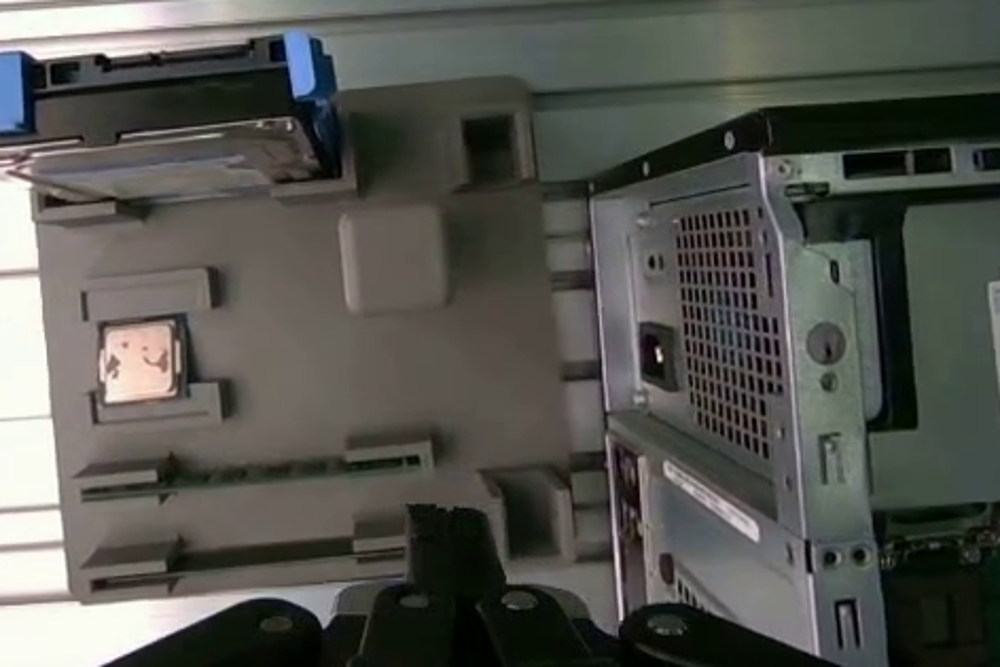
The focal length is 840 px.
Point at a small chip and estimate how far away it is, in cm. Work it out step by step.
Location: (138, 352)
Edges: (101, 365), (181, 358)
Span in the image = √((181 − 101)² + (365 − 358)²) = 80 px
Real span ≈ 3.4 cm
Distance = focal length × real span / span in the image = 840 × 3.4 / 80 = 35.7 cm
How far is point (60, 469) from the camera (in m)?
0.356
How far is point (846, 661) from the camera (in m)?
0.192
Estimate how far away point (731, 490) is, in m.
0.235
